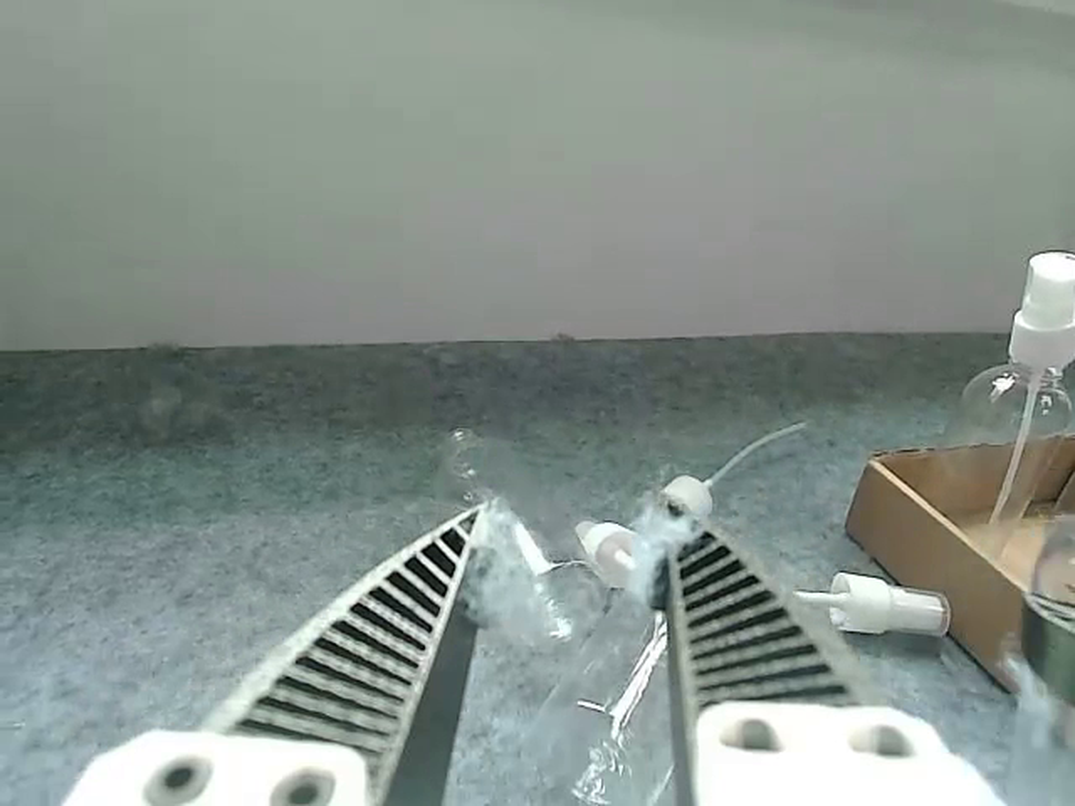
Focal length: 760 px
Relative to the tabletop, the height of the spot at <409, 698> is 14.8 centimetres.
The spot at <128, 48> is 16.2 centimetres above the tabletop.
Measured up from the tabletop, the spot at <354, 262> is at 5.4 centimetres.
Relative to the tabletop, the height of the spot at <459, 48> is 17.7 centimetres.
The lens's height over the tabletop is 22.5 centimetres.
